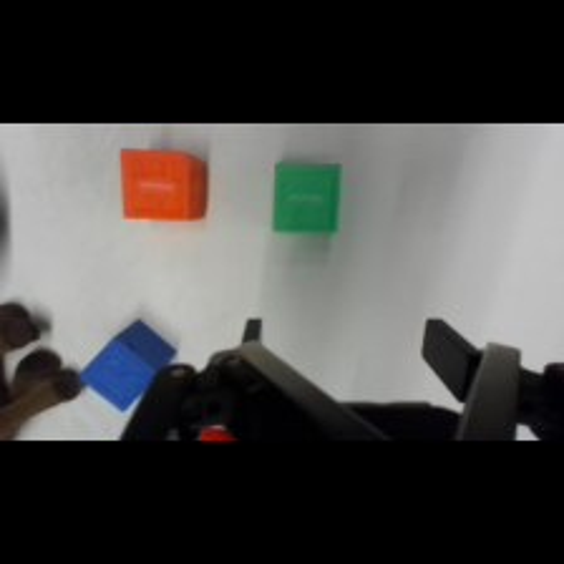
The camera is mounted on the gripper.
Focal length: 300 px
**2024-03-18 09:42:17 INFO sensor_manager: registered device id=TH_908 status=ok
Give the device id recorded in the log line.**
TH_908

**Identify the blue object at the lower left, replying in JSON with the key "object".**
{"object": "toy block"}

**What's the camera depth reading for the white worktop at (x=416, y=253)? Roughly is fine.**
approximately 12 inches

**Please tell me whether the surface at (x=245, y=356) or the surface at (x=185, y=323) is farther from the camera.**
the surface at (x=185, y=323)

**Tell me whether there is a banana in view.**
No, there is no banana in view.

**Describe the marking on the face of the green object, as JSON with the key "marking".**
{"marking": "small raised lettering in the middle of a square face"}

